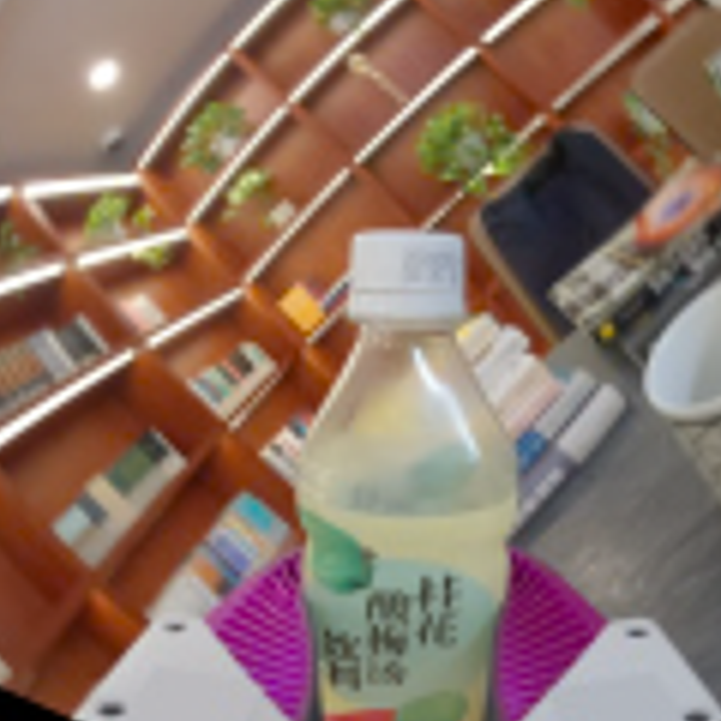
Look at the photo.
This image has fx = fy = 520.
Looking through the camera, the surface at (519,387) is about 39.3 cm away.
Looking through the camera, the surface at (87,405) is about 177.3 cm away.
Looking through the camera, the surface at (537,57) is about 205.1 cm away.
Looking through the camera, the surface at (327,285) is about 272.9 cm away.
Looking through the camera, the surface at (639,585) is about 22.2 cm away.
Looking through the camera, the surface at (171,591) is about 139.6 cm away.
